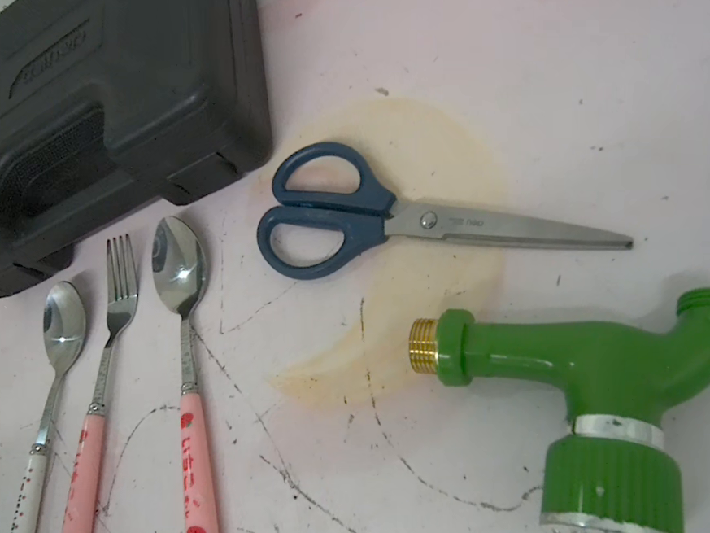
What's the depth to the surface at column 338, row 146?
a) 143 mm
b) 281 mm
c) 200 mm
d) 101 mm
-> b
What's the depth to the surface at column 119, row 137?
a) 274 mm
b) 130 mm
-> a
What's the depth to the surface at column 225, row 126?
a) 398 mm
b) 278 mm
-> b
What's the depth to the surface at column 142, row 294?
a) 318 mm
b) 642 mm
-> a
What's the depth to the surface at column 410, row 243?
a) 52 mm
b) 251 mm
c) 88 mm
d) 148 mm
-> b
What's the depth to the surface at column 575, row 448?
a) 163 mm
b) 88 mm
-> a
distance from camera to the surface at column 48, row 44?
a) 606 mm
b) 341 mm
-> b
Tell me the distance between the surface at column 142, row 294 and the surface at column 338, row 146.
a) 142 mm
b) 299 mm
c) 627 mm
d) 68 mm
-> a
